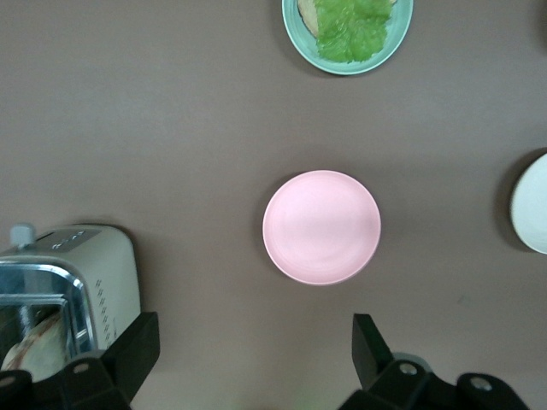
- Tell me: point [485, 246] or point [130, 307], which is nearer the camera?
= point [130, 307]
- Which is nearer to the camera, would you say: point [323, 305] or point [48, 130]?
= point [48, 130]
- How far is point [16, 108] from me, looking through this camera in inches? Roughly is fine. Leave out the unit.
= 20
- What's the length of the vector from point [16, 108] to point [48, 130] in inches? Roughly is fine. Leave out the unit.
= 2
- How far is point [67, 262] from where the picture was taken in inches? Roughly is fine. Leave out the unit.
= 16
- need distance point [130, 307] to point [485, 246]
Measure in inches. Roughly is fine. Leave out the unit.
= 25
